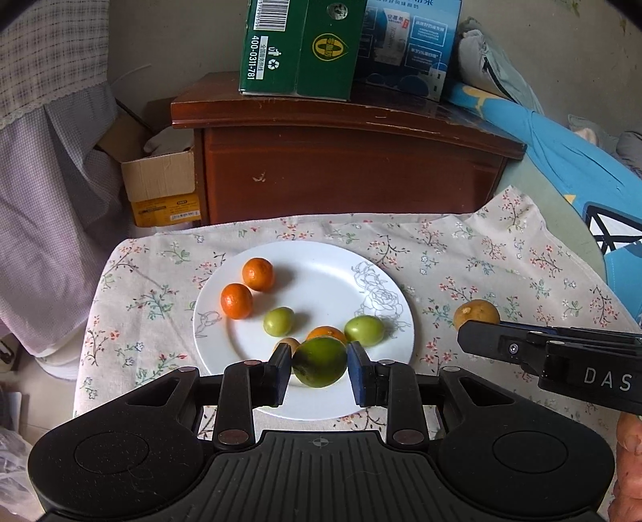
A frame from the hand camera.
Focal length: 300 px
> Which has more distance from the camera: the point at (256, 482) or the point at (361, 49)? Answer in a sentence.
The point at (361, 49), it's more distant.
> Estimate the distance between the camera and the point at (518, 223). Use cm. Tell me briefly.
Estimated at 40 cm.
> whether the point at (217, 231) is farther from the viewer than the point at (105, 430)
yes
